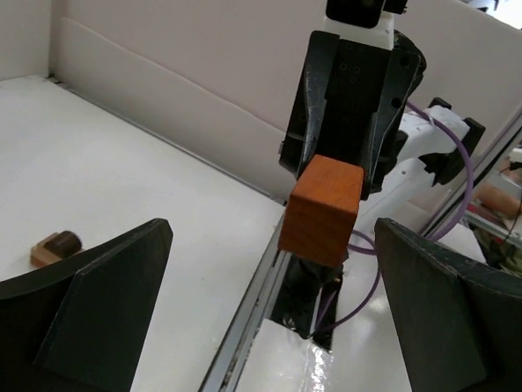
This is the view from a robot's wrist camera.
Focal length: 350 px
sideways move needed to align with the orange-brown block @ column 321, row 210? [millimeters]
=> right by 22mm
